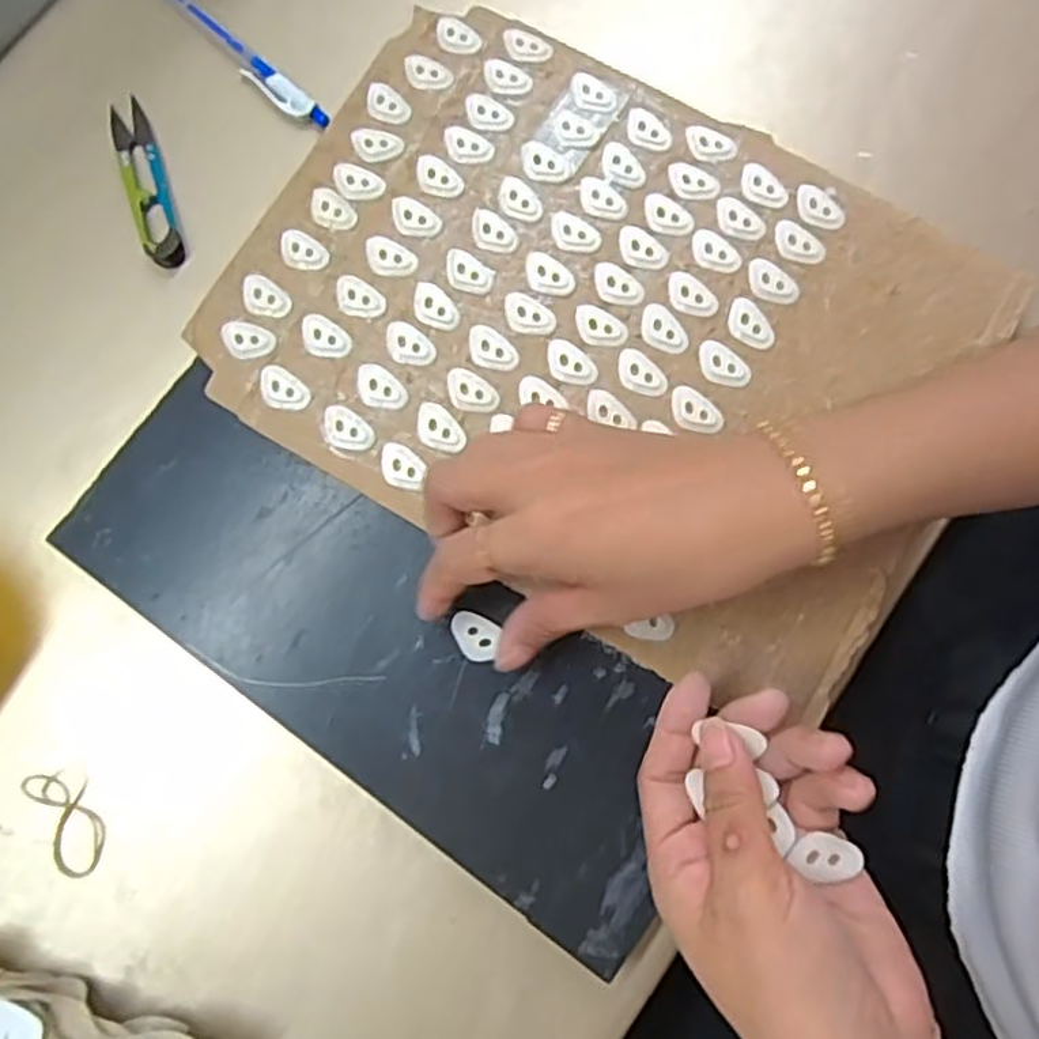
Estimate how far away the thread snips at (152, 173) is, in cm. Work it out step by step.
Endpoints: (130, 96), (176, 269)
Real size ≈ 9.1 cm
Apparent size = sqrt((176 - 130)^2 + (269 - 96)^2) = 179 px
Focal length ≈ 820 px
Distance = focal length * real size / apparent size = 820 * 9.1 / 179 = 41.7 cm
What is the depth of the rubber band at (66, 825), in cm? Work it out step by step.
Endpoints: (39, 773), (87, 877)
Real size ≈ 5.0 cm
Apparent size = sqrt((87 - 39)^2 + (877 - 773)^2) = 115 px
Distance = focal length * real size / apparent size = 820 * 5.0 / 115 = 35.7 cm
